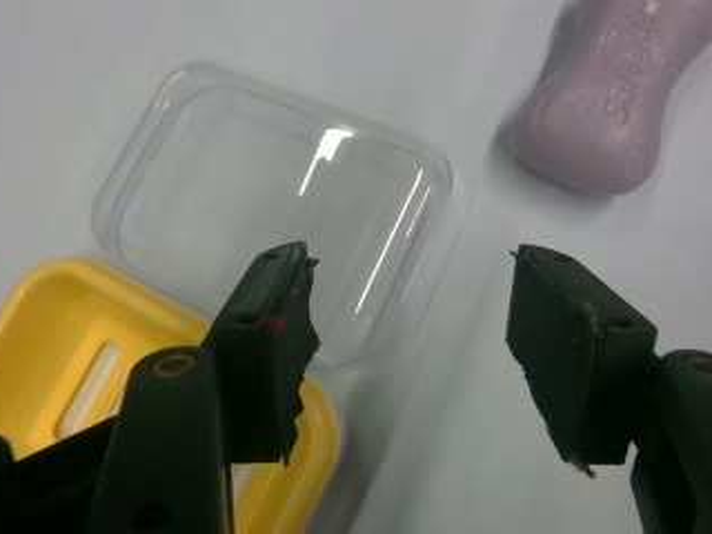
* **dist the yellow soap tray at <32, 334> to the surface at <343, 310>:** 4.6 in
* **line length the surface at <374, 223> to the surface at <441, 443>:** 3.5 in
* **camera-to-yellow soap tray at <32, 334> distance:** 7.1 in
* **estimated depth of the surface at <379, 515>:** 6.8 in
